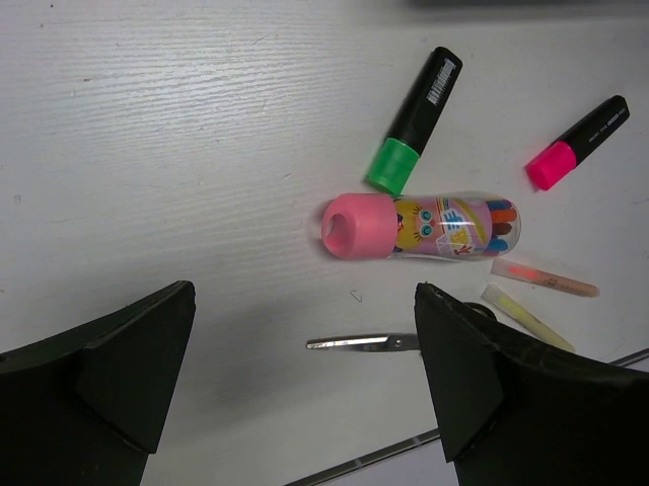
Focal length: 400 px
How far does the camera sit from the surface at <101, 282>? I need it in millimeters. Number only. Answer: 234
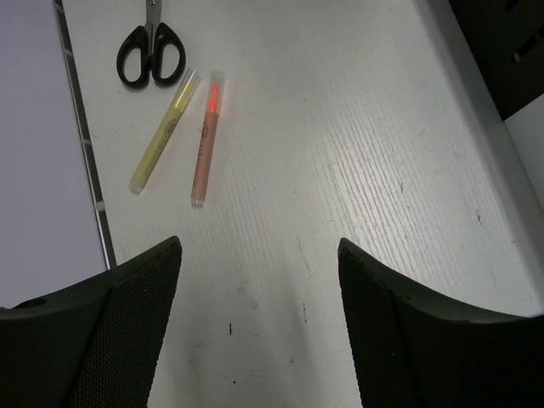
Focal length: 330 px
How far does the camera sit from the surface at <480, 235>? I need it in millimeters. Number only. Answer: 254
